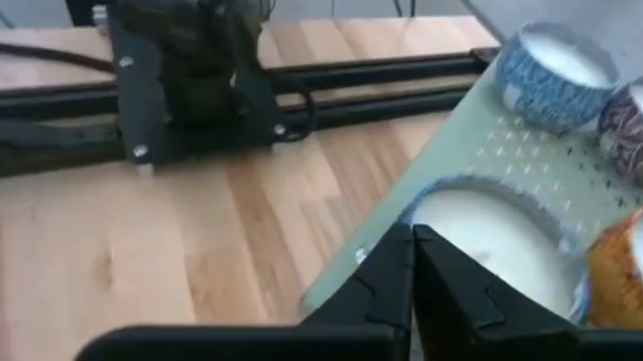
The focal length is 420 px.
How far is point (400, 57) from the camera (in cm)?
48.0
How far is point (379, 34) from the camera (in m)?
0.528
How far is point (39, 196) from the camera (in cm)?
29.9
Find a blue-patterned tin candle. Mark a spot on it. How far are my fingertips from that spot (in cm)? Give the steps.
Where the fingertips would meet: pixel (413, 241), depth ≈ 10.9 cm
Blue-patterned tin candle: pixel (557, 75), depth ≈ 19.8 cm
Forward = object depth - fingertip depth = 19.8 - 10.9 = 8.9 cm
Right of the fingertips ≈ 7.7 cm
Down from the fingertips ≈ -6.2 cm
Distance = √(forward² + right² + down²) = √(8.9² + 7.7² + (-6.2)²) = 13.3 cm
